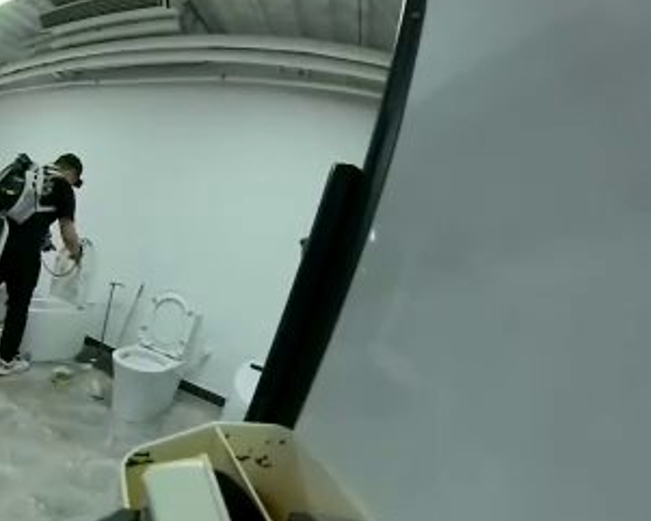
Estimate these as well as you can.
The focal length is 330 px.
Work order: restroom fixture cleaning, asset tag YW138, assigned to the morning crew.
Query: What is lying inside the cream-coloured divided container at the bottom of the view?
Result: A pale, box-like object is in the container.
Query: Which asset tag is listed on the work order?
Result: YW138
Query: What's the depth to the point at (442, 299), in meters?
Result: 0.14 m.
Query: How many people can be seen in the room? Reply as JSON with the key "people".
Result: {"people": 1}
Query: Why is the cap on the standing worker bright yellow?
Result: It isn't yellow; the cap is black.
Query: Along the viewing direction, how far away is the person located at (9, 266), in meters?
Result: 1.34 m.
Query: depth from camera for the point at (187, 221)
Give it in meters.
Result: 2.40 m.
